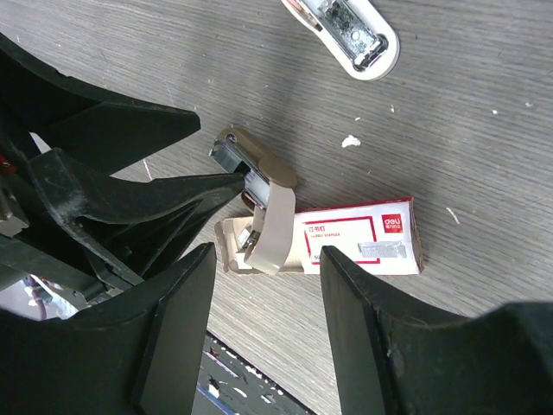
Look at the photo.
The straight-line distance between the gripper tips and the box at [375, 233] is 6.4 cm.
